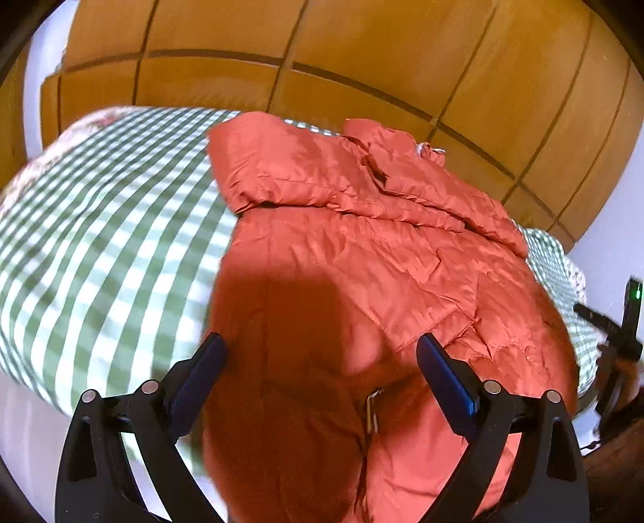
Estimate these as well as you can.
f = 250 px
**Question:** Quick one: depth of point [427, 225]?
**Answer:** About 0.284m

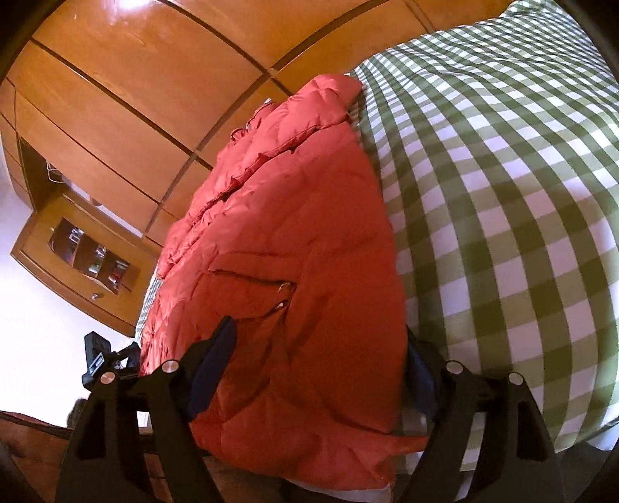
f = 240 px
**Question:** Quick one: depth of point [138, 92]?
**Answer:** About 0.400m

